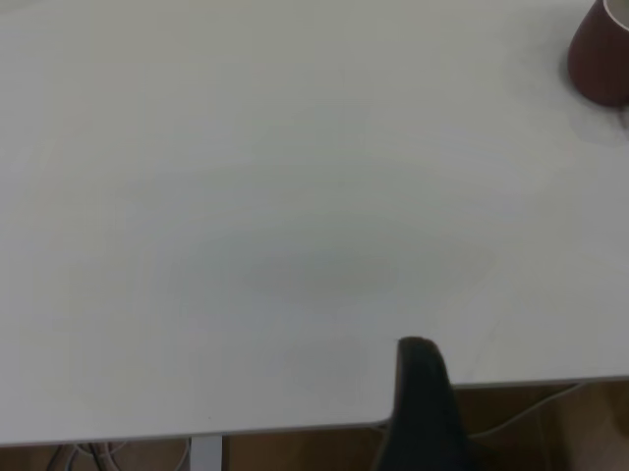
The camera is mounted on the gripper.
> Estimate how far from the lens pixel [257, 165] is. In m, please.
0.538 m.
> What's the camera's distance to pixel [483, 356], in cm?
46.3 cm.
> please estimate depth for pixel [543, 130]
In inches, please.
21.7 in.
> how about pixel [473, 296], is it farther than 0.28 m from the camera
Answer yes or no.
Yes.
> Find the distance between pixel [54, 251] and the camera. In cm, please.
50.5 cm.
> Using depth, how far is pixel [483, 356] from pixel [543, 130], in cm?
22.3 cm.
